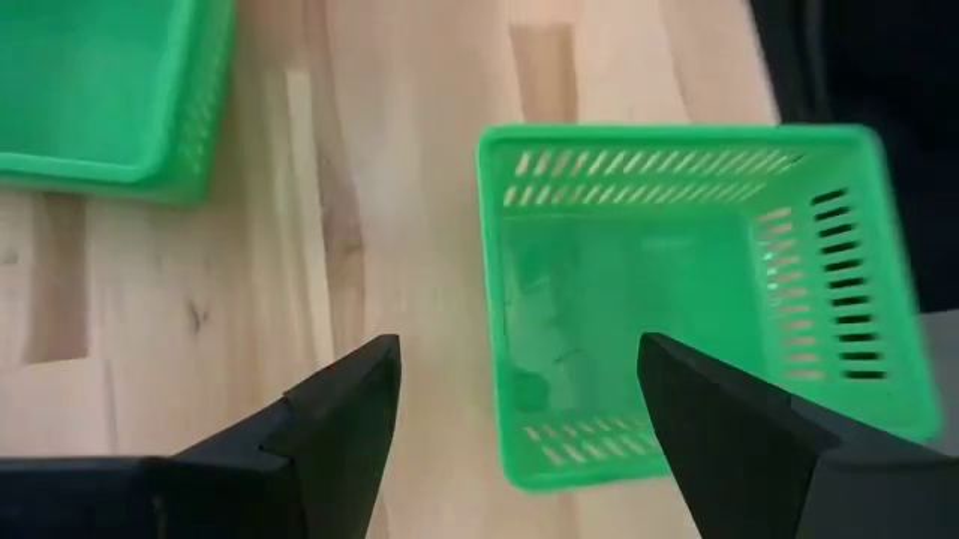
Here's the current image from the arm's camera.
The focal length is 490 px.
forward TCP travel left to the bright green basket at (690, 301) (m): 0.120
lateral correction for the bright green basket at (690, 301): right
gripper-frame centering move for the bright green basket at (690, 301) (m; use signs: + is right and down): [0.090, 0.038]
